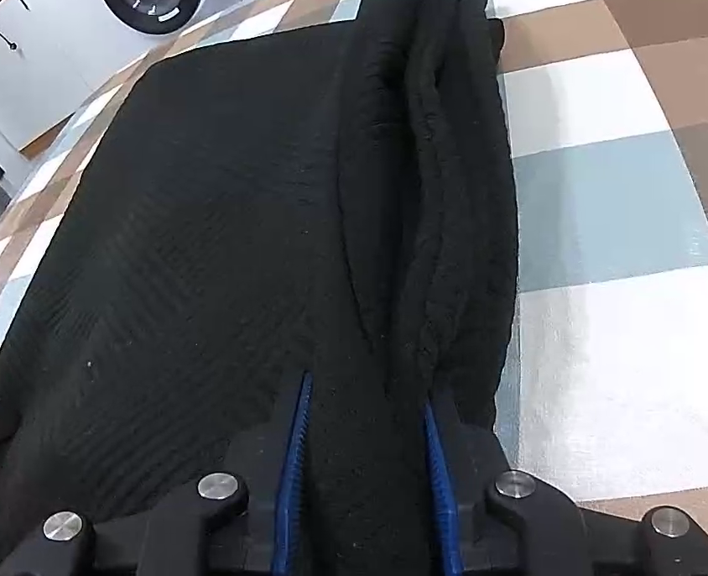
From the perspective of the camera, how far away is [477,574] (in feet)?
0.214

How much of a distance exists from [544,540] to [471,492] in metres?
0.017

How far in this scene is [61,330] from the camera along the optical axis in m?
0.226

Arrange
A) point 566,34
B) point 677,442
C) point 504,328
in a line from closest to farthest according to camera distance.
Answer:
point 677,442
point 504,328
point 566,34

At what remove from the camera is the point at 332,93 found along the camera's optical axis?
23.2 centimetres

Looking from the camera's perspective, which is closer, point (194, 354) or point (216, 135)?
point (194, 354)

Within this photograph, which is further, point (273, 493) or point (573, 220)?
point (573, 220)

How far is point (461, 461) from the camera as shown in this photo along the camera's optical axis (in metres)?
0.089

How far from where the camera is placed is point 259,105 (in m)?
0.259

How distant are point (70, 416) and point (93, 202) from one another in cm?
15.1

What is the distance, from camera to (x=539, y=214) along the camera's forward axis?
0.172 m

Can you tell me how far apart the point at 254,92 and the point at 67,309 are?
15.5 cm

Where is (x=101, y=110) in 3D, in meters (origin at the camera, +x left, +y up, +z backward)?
(0.319, 0.219, -0.561)

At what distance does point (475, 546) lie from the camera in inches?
2.74

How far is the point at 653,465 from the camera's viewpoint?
0.105 meters

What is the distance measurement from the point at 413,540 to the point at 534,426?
0.045 metres

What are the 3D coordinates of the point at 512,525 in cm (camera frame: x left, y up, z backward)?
(-2.4, -3.7, -7.2)

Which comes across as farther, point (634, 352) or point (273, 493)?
point (634, 352)

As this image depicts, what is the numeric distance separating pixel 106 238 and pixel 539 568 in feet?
0.835

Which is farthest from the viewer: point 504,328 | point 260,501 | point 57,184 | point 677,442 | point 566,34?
point 57,184

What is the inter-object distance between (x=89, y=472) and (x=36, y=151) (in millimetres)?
3134

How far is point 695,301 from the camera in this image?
0.123 m

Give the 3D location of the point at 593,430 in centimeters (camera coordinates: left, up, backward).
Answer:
(-6.1, -3.7, -11.9)
